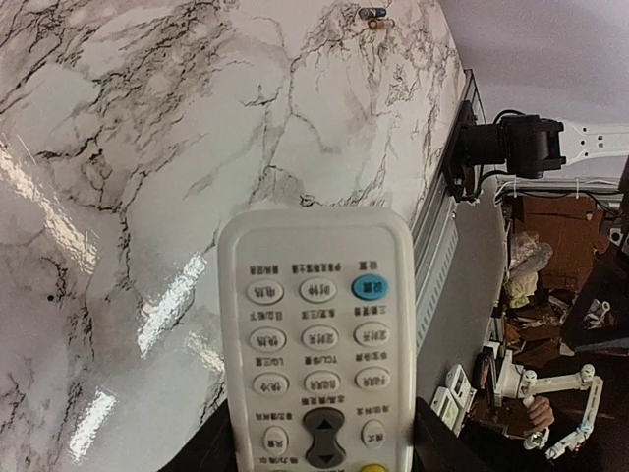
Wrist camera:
the spot at (377, 63) observed depth (inches): 11
distance camera to the spot at (60, 71) (inches): 4
the spot at (101, 246) depth (from camera) (inches): 5
relative depth the spot at (499, 400) wrt the spot at (64, 357) (inches): 29
